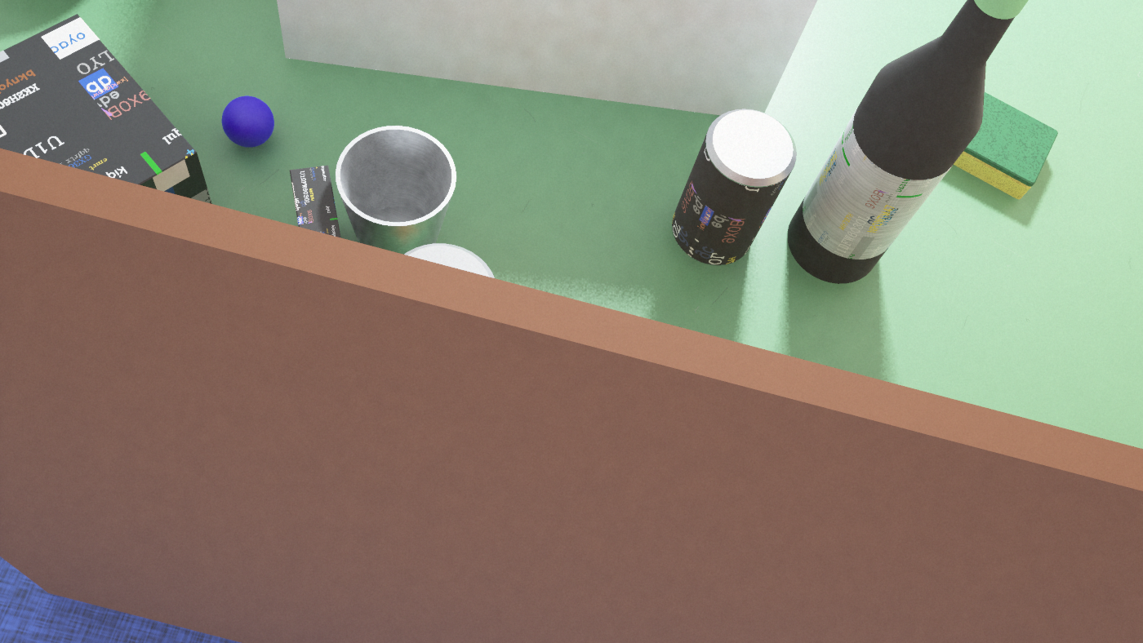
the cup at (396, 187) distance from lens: 841 mm.
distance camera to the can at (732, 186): 778 mm.
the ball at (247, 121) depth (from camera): 839 mm.
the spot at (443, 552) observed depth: 833 mm.
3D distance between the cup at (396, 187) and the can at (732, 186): 253 mm.
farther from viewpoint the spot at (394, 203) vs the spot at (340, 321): The spot at (394, 203).
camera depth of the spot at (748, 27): 846 mm.
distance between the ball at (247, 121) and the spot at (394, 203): 125 mm.
